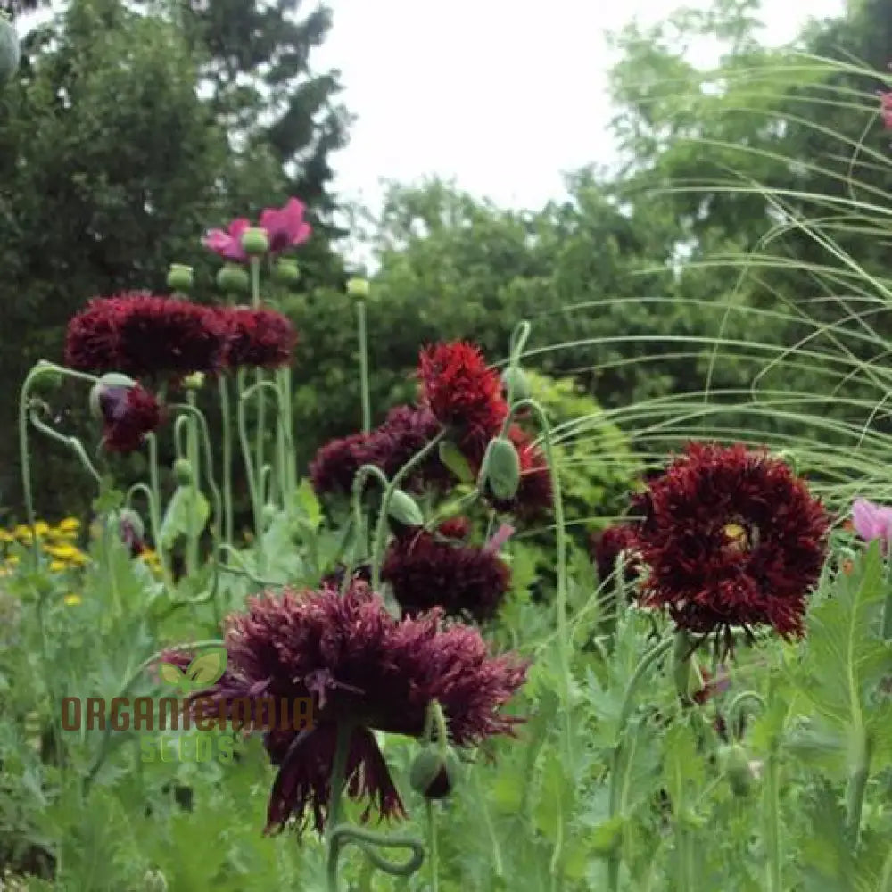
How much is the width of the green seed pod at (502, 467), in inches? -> I'd estimate 0.5 in.
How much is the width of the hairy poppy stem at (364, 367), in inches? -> I'd estimate 0.2 in.
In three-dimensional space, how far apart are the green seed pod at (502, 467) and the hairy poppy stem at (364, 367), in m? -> 0.552 m or so.
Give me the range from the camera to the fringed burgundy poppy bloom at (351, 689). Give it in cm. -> Around 70.6 cm.
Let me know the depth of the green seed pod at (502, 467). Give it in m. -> The depth is 0.858 m.
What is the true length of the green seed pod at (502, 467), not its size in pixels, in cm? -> Maybe 2.4 cm.
